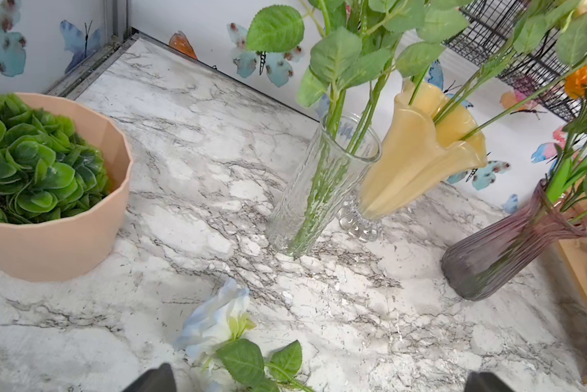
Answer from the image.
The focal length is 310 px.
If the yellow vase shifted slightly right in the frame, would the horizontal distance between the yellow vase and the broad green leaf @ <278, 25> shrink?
No
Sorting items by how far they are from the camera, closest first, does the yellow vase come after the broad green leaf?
Yes
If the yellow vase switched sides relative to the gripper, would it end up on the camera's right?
No
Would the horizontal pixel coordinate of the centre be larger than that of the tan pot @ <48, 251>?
Yes
